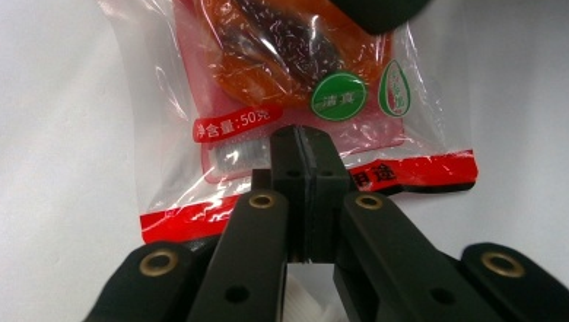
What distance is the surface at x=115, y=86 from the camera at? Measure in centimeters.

around 12.7cm

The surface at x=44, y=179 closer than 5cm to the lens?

no

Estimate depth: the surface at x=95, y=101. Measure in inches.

around 4.9in

